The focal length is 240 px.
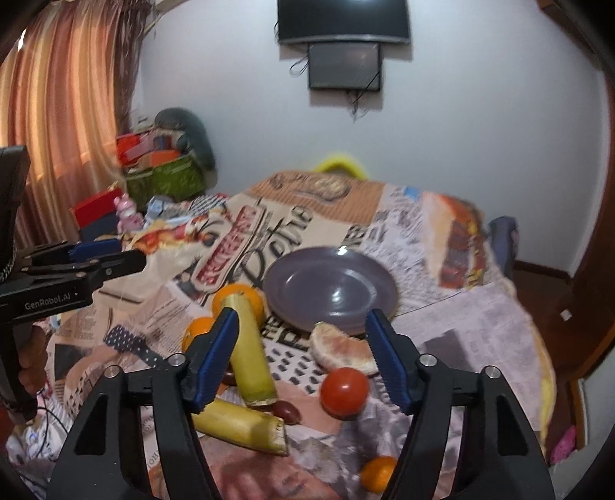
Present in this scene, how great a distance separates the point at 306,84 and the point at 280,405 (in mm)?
1442

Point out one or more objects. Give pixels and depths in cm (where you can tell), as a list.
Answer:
- red tomato (345, 392): 17.9 cm
- grey-purple plate (331, 289): 34.3 cm
- small orange (379, 473)
- dark grape-like fruit (287, 410): 18.2 cm

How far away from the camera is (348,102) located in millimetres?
1100

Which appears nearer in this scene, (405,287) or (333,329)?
(333,329)

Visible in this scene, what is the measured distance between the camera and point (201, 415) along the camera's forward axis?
0.16 metres

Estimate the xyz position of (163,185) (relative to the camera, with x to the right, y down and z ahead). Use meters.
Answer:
(-0.869, -0.441, 1.285)

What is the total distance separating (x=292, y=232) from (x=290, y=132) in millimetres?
1066

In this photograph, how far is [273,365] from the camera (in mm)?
240

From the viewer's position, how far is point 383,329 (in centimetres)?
9.8

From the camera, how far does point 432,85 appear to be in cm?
88.0

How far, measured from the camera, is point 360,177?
1.30 m

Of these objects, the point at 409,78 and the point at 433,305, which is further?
the point at 409,78

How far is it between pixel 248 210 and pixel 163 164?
1.12 metres

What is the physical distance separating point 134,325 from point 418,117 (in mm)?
1423

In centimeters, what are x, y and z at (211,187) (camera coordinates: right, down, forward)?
(-67.4, -50.7, 166.9)

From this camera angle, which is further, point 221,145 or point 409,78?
point 221,145

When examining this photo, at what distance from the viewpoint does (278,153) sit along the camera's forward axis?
1.39m

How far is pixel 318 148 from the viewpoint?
4.279 feet
